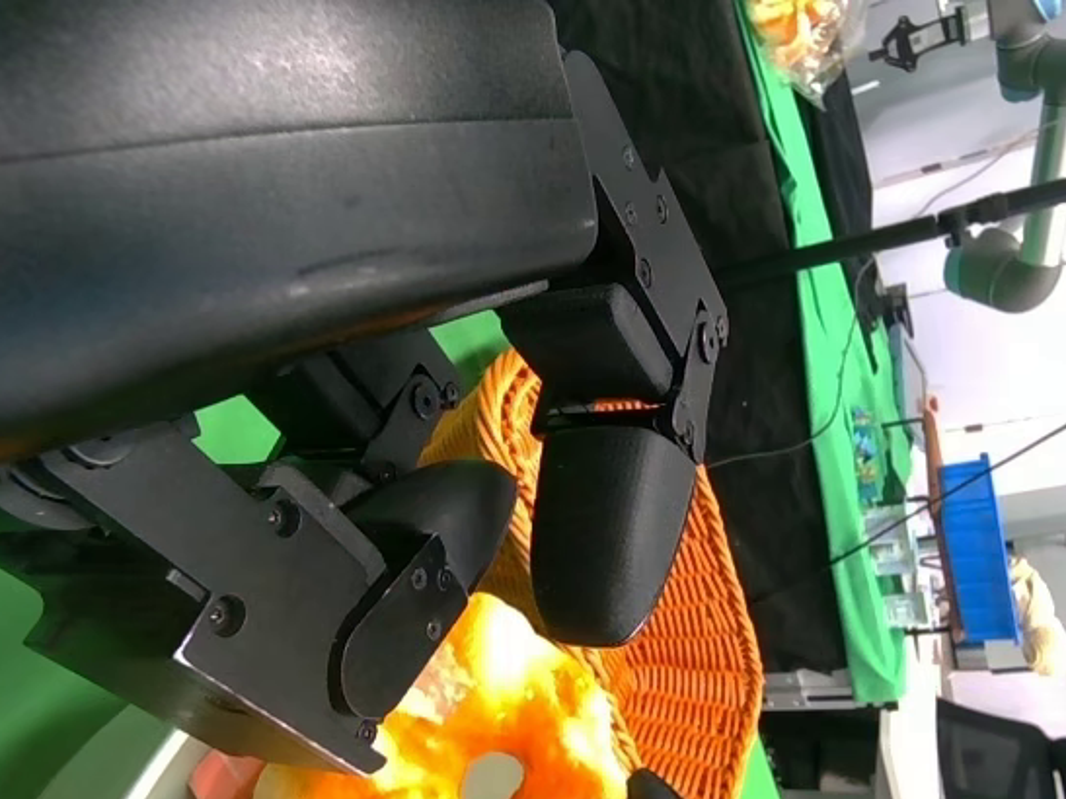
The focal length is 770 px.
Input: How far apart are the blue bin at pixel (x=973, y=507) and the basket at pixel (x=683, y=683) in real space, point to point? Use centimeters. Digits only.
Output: 72.7
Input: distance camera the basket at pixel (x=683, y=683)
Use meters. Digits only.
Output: 0.512
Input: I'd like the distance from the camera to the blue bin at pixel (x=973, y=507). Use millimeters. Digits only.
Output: 1070
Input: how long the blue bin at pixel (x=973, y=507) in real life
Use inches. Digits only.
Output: 10.3
